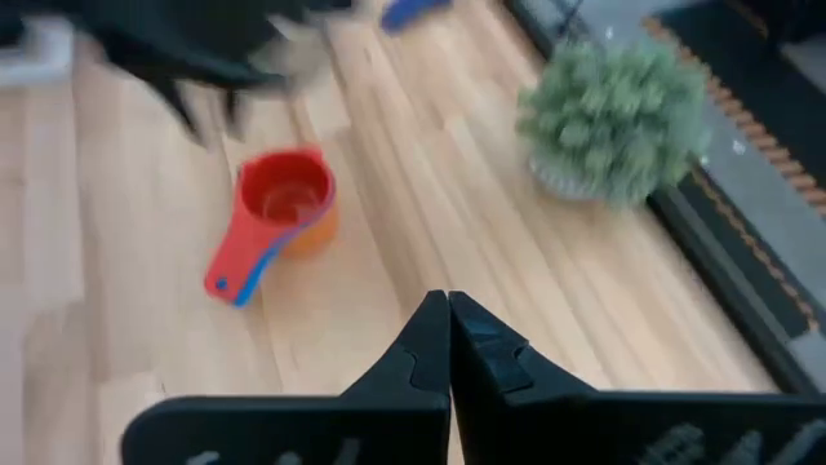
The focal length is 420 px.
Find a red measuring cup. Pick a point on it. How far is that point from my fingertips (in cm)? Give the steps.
Where the fingertips would meet: at (449, 306), depth ≈ 10.9 cm
Red measuring cup: at (285, 213), depth ≈ 37.5 cm
Forward = object depth - fingertip depth = 37.5 - 10.9 = 26.6 cm
Right of the fingertips ≈ -12.0 cm
Down from the fingertips ≈ -3.8 cm
Straight-line distance = √(forward² + right² + down²) = √(26.6² + (-12.0)² + (-3.8)²) = 29.4 cm
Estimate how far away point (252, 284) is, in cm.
31.6
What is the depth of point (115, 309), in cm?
35.1
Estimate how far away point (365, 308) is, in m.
0.366
